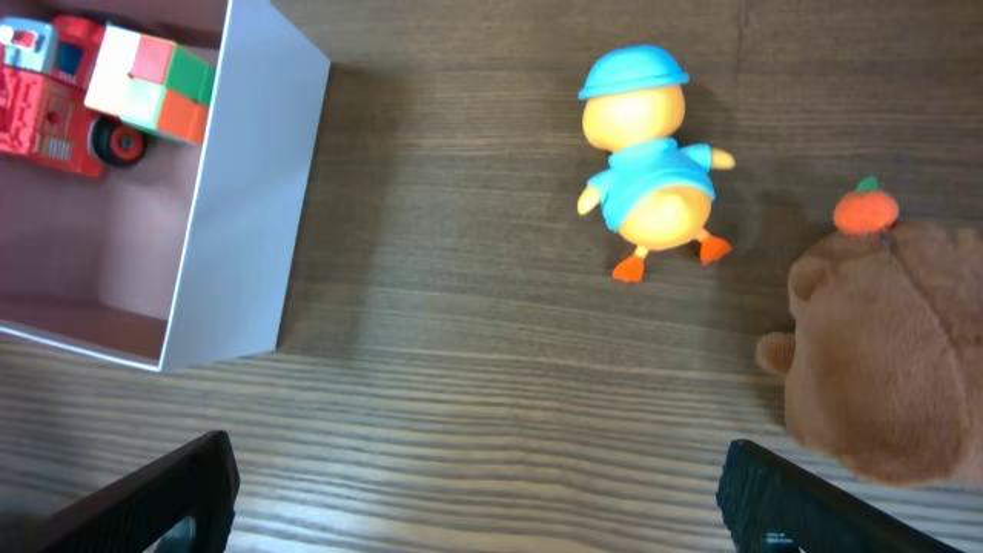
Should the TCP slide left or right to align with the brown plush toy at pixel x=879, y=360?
right
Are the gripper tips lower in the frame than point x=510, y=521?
no
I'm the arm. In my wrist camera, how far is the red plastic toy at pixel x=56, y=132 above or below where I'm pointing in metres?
0.027 metres up
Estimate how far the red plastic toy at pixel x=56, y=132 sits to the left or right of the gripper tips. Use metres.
0.249 metres left
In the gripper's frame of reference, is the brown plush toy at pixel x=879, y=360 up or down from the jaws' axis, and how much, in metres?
0.041 metres down
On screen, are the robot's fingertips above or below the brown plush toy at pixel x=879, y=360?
below
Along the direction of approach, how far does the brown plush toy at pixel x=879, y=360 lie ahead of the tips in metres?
0.093 metres
